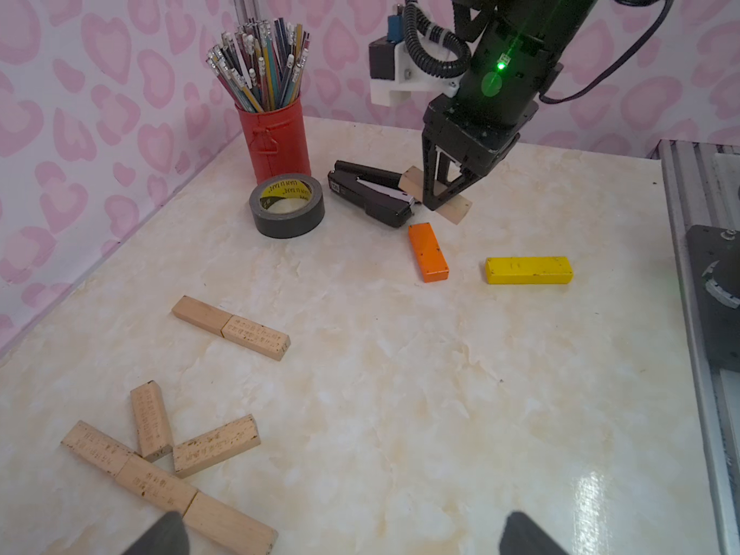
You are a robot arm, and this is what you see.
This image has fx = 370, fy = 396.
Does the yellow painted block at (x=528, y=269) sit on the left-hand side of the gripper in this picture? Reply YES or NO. NO.
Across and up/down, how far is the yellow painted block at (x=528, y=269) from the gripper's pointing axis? Right by 21.0 cm; down by 4.9 cm.
